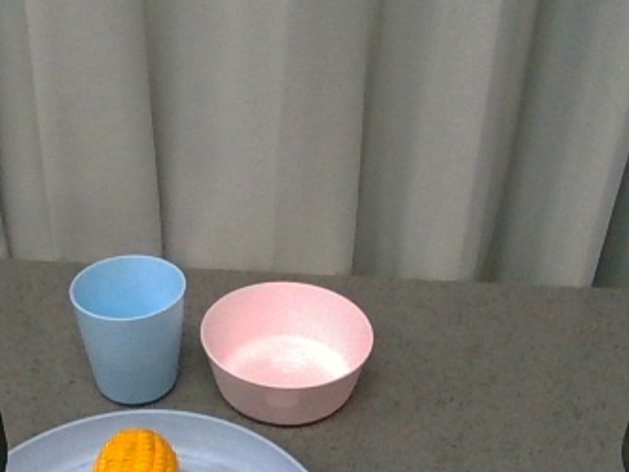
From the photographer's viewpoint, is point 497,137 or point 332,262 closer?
point 497,137

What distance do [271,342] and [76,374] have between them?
0.480 feet

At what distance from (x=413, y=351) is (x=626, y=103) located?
0.826 ft

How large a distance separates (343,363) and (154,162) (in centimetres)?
23.3

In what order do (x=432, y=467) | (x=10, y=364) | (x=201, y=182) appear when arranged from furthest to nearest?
(x=201, y=182) > (x=10, y=364) > (x=432, y=467)

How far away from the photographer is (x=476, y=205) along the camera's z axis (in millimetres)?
656

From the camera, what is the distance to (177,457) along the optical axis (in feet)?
1.505

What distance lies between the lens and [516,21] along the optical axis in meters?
0.589

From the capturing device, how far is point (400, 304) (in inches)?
25.27

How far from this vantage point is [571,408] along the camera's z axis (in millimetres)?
539

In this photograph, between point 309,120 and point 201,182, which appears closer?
point 309,120

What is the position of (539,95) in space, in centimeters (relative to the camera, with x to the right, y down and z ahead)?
(18.3, -11.5, 64.4)

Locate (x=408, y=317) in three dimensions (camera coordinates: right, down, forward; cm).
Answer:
(7.5, 6.7, 62.6)

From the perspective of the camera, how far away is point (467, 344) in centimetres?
59.6

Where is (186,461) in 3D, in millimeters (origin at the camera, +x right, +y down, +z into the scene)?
(-79, 139, 457)

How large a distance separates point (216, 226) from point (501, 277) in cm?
27.2

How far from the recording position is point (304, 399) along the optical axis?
480mm

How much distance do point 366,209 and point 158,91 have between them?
0.684 feet

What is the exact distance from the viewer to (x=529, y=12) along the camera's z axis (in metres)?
0.600

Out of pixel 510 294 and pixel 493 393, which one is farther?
pixel 510 294

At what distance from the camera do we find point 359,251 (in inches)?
27.34

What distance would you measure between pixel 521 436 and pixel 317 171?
0.258m

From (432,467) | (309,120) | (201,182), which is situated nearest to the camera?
(432,467)
